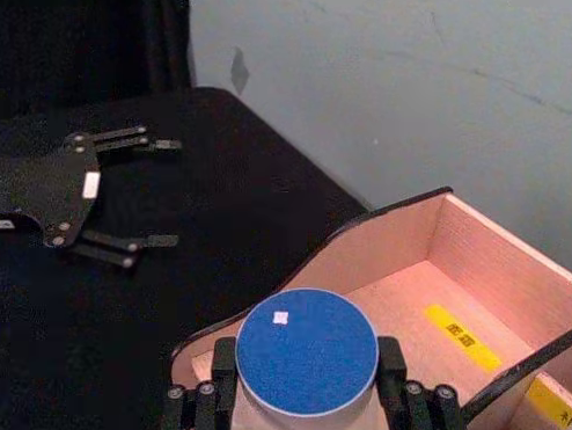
**Question:** is the blue lid @ <306, 351> nearer to camera compared to the surface at <156, 5>
Options: Yes | No
**Answer:** Yes

**Question:** Check if the surface at <264, 1> is closer to camera than the surface at <118, 213>.
Options: Yes | No
**Answer:** No

**Question:** Distance of the blue lid @ <306, 351> relative to the surface at <55, 320>?
Options: 6.8 centimeters | 29.9 centimeters | 14.3 centimeters | 3.3 centimeters
**Answer:** 29.9 centimeters

**Question:** What distance separates the surface at <46, 109> from the camera?
Options: 81.1 centimeters | 126.6 centimeters
**Answer:** 81.1 centimeters

**Question:** Please identify which of the surface at <441, 138> and the surface at <83, 55> is nearest the camera.
Options: the surface at <83, 55> | the surface at <441, 138>
**Answer:** the surface at <441, 138>

